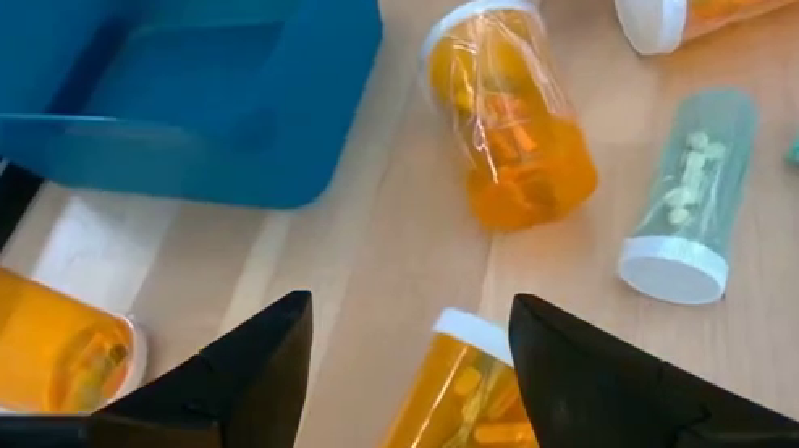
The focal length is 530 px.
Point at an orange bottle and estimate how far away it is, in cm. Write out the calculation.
Position in the image: (494, 86)
Edge pixels: (465, 5), (545, 221)
Apparent span = sqrt((545 - 465)^2 + (221 - 5)^2) = 230 px
Real span: about 7.7 cm
Depth = focal length * real span / apparent span = 530 * 7.7 / 230 = 17.7 cm
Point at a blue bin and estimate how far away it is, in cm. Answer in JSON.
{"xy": [156, 63], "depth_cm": 29.3}
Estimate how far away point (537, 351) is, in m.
0.091
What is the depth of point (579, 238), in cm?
17.3
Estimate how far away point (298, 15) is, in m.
0.174
